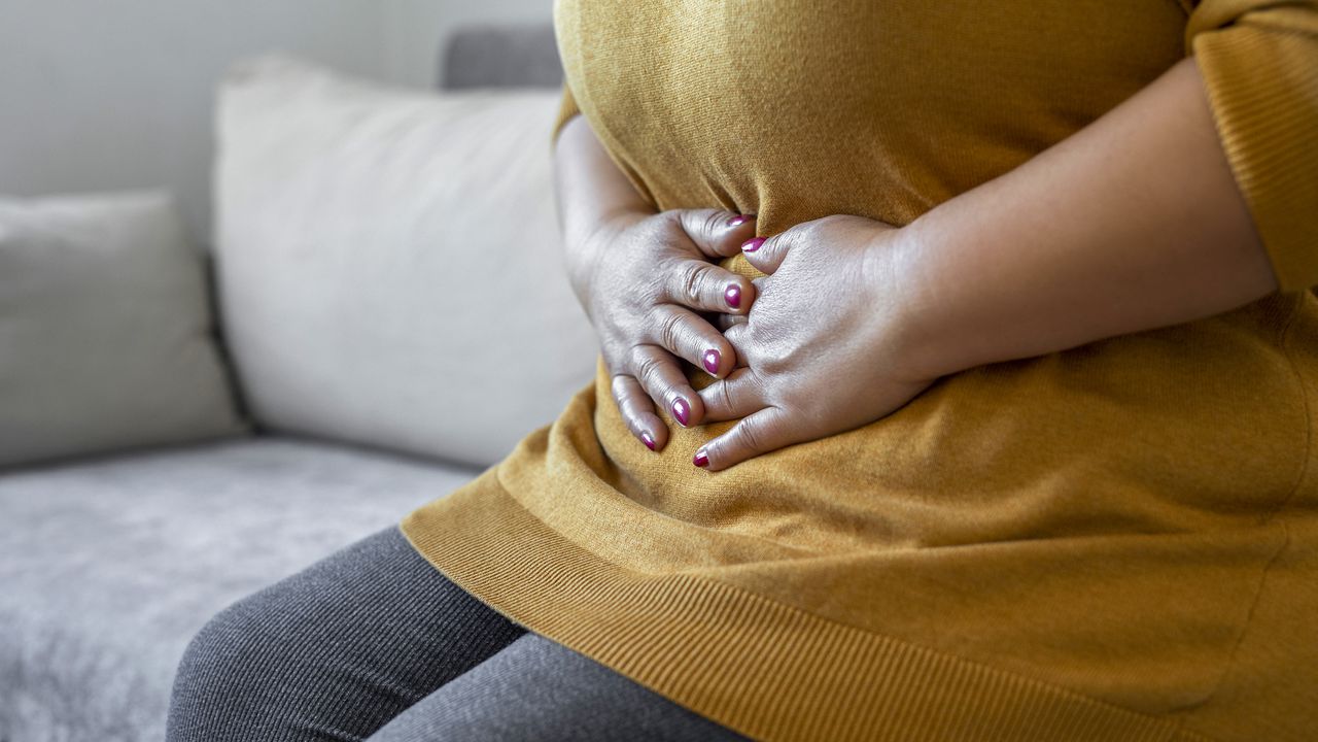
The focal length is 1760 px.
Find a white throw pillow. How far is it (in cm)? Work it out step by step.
Position in the image: (393, 262)
Edge pixels: (247, 60), (519, 436)
Size in pixels = sqrt((519 - 247)^2 + (436 - 60)^2) = 464 px
True size: about 50.0 cm
Distance = focal length * true size / size in pixels = 1760 * 50.0 / 464 = 189.7 cm
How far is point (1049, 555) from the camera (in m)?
0.942
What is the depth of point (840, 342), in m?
1.001
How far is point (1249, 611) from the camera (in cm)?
94.7
